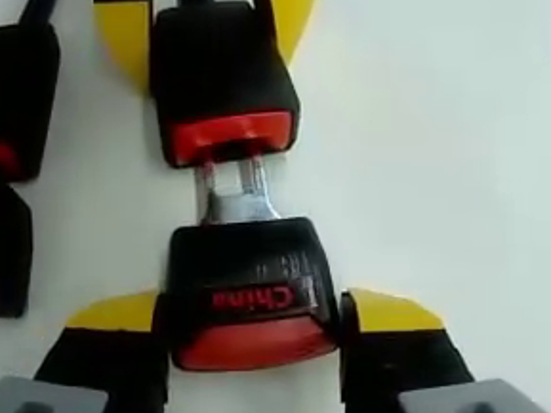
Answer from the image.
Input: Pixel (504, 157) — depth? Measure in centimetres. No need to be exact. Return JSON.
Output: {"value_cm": 18}
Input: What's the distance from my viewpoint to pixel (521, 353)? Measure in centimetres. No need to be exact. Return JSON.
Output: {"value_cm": 14}
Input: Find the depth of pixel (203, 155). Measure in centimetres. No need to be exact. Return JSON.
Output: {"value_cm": 14}
